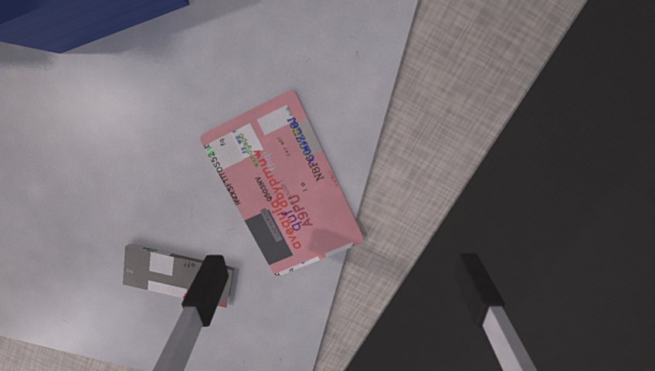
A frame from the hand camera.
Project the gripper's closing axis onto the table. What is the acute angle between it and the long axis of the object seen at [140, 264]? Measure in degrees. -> 14°
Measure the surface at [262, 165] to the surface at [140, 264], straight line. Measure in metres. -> 0.091 m
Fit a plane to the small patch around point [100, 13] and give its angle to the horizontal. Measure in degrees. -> 90°
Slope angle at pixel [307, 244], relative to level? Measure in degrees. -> 0°
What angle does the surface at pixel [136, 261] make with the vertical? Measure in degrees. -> 90°
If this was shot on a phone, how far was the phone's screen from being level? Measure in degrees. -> 14°
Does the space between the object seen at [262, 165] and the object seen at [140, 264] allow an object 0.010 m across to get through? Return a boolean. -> true
